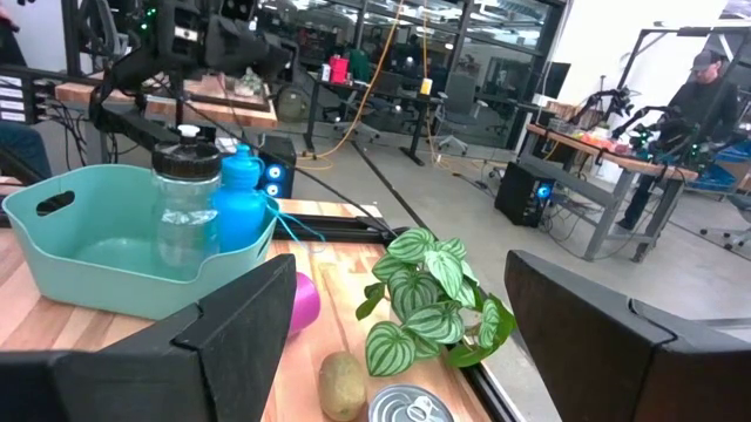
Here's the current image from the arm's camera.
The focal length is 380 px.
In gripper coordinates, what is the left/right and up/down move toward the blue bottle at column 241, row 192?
Move the gripper 17.9 centimeters left and 9.2 centimeters down.
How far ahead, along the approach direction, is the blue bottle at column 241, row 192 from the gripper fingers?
Looks like 36.4 centimeters.
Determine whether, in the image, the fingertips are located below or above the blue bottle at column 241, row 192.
The fingertips appear below the blue bottle at column 241, row 192 in the image.
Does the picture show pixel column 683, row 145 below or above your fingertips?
Pixel column 683, row 145 appears above the fingertips in the picture.
